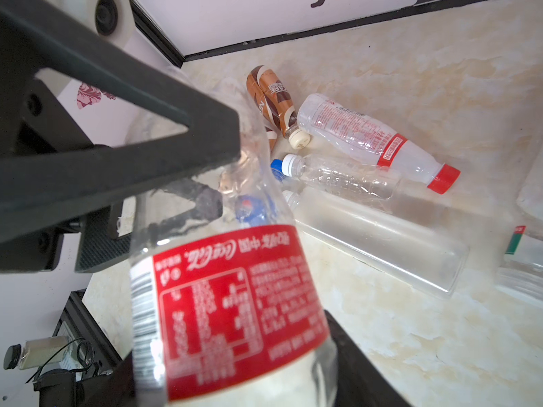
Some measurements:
[request] Distance from camera to the point at 342,278: does it exceed 0.1 metres?
1. No 2. Yes
[reply] 2
[request] Can you tell if the point at 496,351 is closer to the camera than the point at 50,323?
1. Yes 2. No
[reply] 1
[request] The point at 186,28 — depth?
1. 0.586 metres 2. 0.882 metres 3. 1.328 metres
[reply] 1
[request] ok so the point at 11,33 and the point at 332,62, which one is further away from the camera in this shot
1. the point at 11,33 2. the point at 332,62
[reply] 2
[request] Distance of the point at 450,301 from the lens?
1. 0.269 metres 2. 0.534 metres
[reply] 1
[request] Estimate the real-world distance between the point at 186,28 and the point at 332,62.
1. 0.437 metres 2. 0.203 metres 3. 0.941 metres 4. 2.026 metres
[reply] 1
